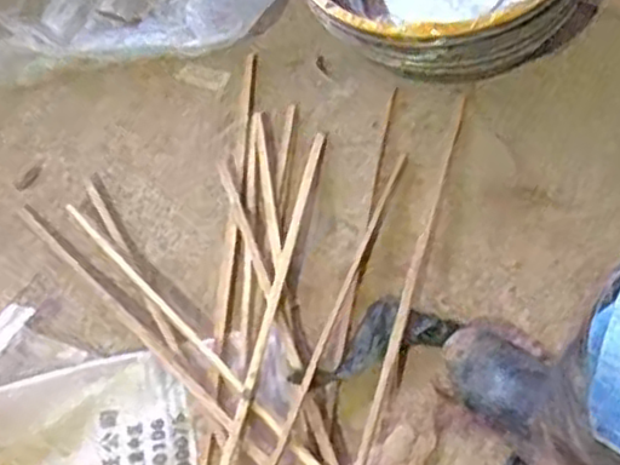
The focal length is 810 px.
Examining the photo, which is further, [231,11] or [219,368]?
[231,11]

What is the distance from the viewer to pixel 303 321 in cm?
97.8

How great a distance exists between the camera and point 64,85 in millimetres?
1188

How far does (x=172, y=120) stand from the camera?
1128mm

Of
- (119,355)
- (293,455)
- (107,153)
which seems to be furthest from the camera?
(107,153)

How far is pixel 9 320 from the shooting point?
1.015 metres

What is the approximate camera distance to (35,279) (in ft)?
3.473

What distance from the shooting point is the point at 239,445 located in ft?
3.011

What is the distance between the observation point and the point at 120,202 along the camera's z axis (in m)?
1.084

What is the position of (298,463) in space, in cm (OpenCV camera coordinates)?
(-1.0, 24.0, 88.7)

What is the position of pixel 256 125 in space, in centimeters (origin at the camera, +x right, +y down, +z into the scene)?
(-7.1, -14.3, 109.1)

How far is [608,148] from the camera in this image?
101.1 centimetres

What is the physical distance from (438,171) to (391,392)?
0.285 m

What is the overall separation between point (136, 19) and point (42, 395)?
0.556 m

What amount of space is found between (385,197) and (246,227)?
17.7 cm

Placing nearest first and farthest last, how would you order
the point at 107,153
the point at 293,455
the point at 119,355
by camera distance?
1. the point at 293,455
2. the point at 119,355
3. the point at 107,153

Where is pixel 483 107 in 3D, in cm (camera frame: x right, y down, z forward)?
(23.0, -16.6, 105.2)

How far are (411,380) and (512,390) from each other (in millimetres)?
131

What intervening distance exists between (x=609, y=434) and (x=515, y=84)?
0.667 metres

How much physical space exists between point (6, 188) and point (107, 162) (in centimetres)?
13.2

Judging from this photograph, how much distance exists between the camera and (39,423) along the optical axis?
0.962 m

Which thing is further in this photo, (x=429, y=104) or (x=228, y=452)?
(x=429, y=104)

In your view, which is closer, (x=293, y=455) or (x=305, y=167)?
(x=293, y=455)
